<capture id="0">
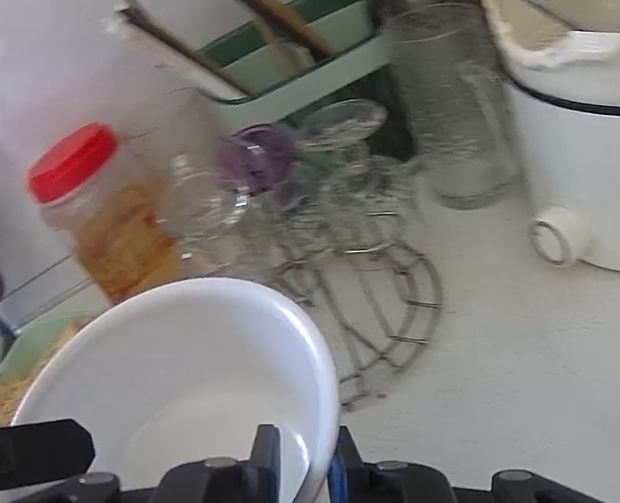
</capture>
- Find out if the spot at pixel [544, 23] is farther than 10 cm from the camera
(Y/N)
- Y
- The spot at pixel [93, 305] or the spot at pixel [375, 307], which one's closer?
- the spot at pixel [375, 307]
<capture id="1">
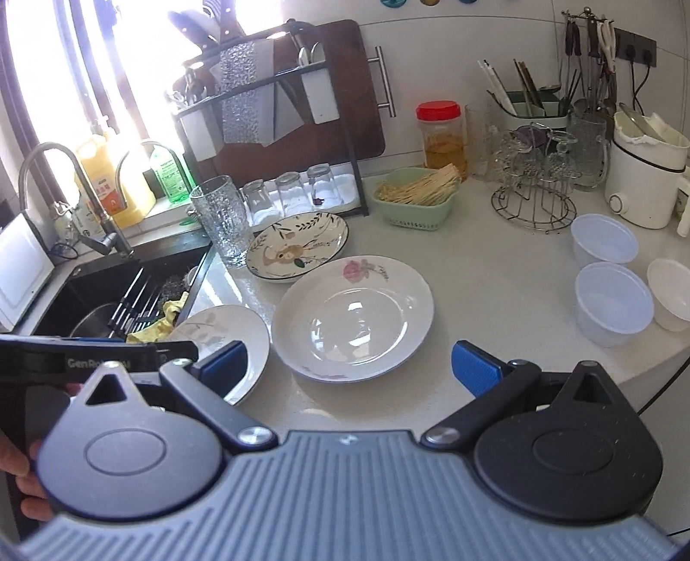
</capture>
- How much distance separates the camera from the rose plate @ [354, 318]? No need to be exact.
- 40 cm
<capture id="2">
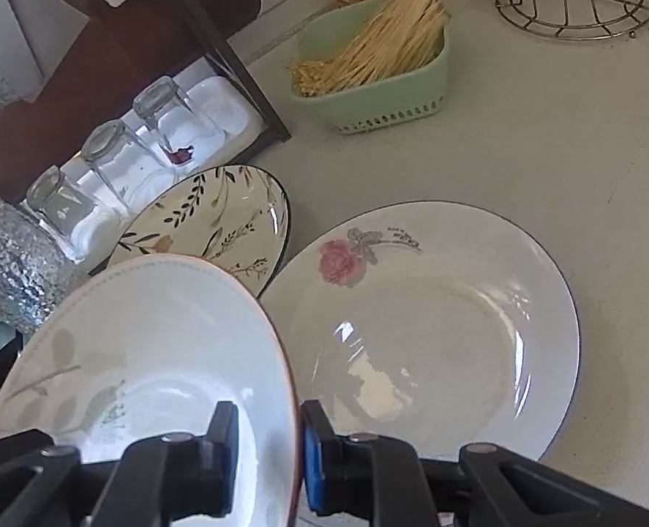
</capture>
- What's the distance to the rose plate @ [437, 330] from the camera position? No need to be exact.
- 31 cm
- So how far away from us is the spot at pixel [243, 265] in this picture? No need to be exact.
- 40 cm
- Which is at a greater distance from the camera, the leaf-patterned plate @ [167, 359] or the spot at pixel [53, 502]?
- the leaf-patterned plate @ [167, 359]
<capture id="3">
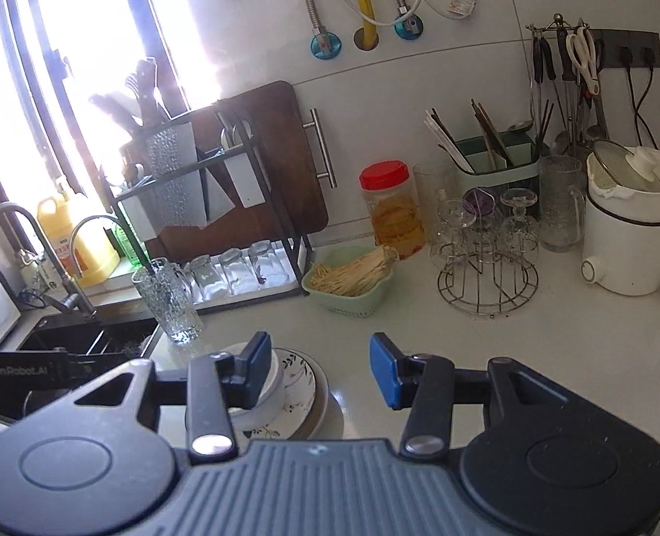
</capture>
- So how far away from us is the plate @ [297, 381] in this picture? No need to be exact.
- 45 cm
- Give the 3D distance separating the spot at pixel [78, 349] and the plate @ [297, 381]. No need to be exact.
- 83 cm
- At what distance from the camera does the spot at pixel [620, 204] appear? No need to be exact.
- 35 cm
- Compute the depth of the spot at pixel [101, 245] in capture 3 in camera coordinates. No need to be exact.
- 89 cm
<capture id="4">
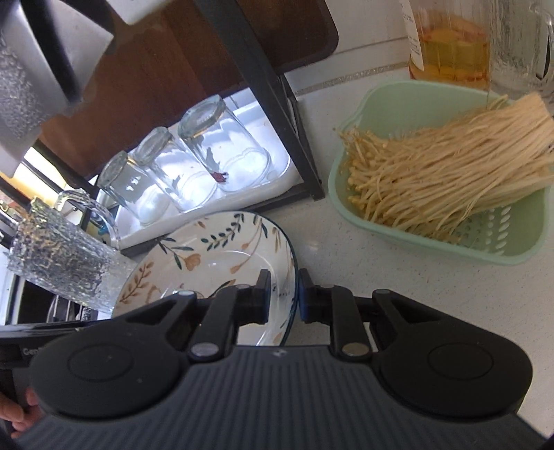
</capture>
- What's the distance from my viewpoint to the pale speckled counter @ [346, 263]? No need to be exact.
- 18 cm
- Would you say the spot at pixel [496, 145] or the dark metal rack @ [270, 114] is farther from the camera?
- the dark metal rack @ [270, 114]
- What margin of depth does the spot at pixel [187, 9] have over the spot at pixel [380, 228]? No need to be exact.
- 4 cm
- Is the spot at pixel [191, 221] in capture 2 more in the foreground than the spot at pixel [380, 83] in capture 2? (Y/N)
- N
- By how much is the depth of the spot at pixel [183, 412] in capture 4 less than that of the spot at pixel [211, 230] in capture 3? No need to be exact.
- 66 cm
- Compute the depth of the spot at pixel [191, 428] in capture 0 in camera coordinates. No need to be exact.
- 18 cm
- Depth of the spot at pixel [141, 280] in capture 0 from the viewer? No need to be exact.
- 49 cm
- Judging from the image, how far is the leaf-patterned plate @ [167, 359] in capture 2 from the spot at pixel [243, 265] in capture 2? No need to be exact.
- 22 cm
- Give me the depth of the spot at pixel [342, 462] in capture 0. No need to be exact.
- 10 cm
